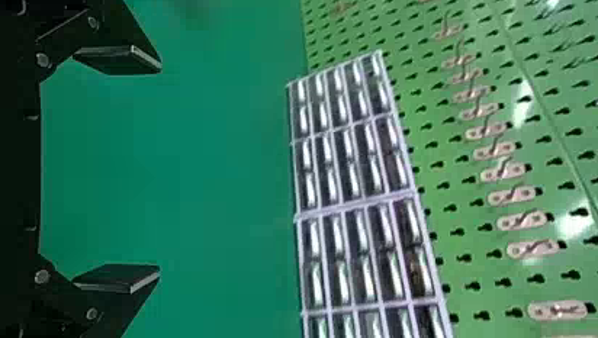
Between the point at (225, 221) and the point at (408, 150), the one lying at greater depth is the point at (408, 150).
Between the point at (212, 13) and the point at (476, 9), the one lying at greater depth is the point at (476, 9).
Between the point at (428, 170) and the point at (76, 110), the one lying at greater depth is the point at (428, 170).
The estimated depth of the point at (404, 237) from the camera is 499 millimetres.
